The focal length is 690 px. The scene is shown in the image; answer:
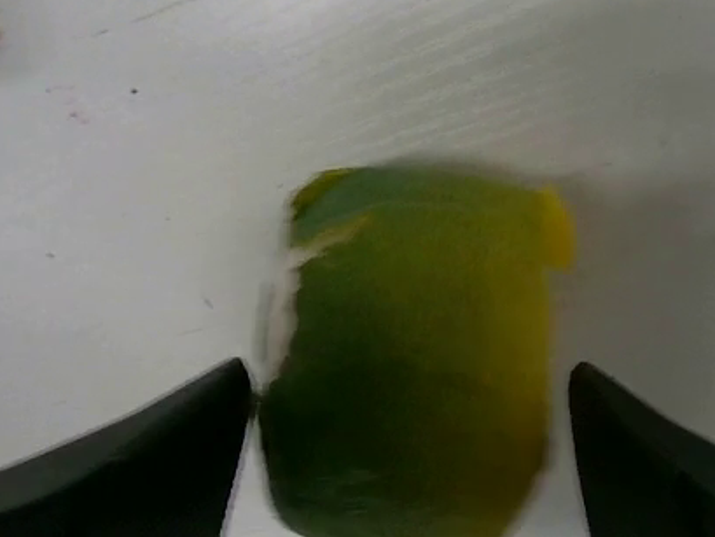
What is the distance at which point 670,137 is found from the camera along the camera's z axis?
13.1 cm

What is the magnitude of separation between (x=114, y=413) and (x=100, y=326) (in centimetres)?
3.0

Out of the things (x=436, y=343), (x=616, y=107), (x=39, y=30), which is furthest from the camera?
(x=39, y=30)

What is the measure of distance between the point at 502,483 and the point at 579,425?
32 millimetres

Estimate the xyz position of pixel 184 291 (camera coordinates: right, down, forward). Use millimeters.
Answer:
(-43, 6, 176)

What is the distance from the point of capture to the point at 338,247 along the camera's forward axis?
10.9 centimetres

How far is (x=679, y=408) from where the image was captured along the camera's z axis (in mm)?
159

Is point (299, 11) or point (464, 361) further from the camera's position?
point (299, 11)

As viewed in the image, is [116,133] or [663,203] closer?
[663,203]

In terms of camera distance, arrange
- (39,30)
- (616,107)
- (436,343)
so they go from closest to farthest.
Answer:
(436,343), (616,107), (39,30)

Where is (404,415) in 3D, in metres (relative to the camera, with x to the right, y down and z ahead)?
(0.008, 0.023, 0.107)

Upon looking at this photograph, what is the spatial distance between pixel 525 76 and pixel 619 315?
59 millimetres

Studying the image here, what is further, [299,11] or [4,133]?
[4,133]

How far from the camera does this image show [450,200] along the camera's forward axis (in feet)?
0.41

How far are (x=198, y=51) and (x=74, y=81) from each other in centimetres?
3.0

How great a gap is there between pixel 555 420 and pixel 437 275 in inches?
3.13

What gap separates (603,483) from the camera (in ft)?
0.37

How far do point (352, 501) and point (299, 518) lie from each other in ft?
0.04

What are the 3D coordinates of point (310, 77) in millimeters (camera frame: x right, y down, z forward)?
(-9, -39, 143)

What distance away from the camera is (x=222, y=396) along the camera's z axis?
13.5 cm

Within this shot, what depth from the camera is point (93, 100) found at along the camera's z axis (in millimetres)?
157

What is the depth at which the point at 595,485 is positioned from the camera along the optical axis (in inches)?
4.71

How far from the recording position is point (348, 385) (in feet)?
0.35
